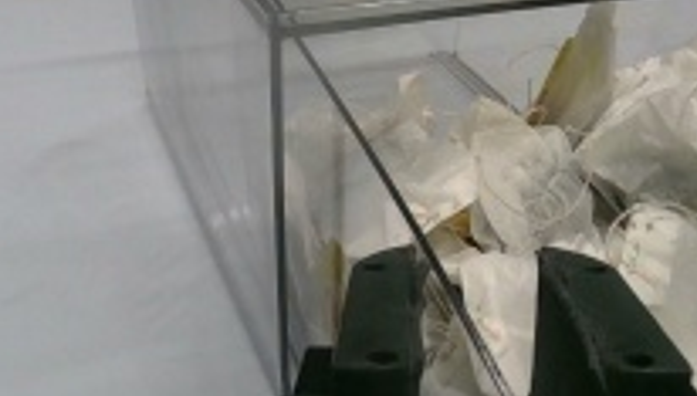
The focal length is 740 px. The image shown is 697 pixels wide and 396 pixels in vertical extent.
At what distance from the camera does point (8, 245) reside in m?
0.256

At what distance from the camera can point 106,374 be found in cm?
21.2

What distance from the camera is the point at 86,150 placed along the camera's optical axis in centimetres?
30.4

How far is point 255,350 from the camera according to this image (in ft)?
0.723

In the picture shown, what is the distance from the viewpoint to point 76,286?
0.241m

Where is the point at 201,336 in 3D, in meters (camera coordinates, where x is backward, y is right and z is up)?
(-0.225, -0.044, -0.042)

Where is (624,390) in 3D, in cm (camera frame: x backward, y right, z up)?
(-6.8, 2.7, -1.9)

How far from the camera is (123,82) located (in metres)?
0.352

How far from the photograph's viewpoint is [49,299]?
235 mm

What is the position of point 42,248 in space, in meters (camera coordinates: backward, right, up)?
(-0.255, -0.102, -0.018)

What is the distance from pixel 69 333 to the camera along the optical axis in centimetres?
22.4

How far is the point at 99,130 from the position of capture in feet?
1.040
